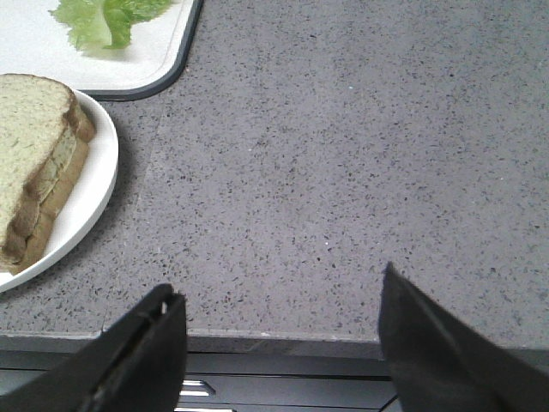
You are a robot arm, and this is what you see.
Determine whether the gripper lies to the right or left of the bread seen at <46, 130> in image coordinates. right
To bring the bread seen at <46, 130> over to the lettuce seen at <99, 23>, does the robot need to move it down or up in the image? up
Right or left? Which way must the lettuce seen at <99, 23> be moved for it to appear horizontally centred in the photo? right
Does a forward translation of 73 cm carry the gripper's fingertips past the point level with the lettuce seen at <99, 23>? Yes.
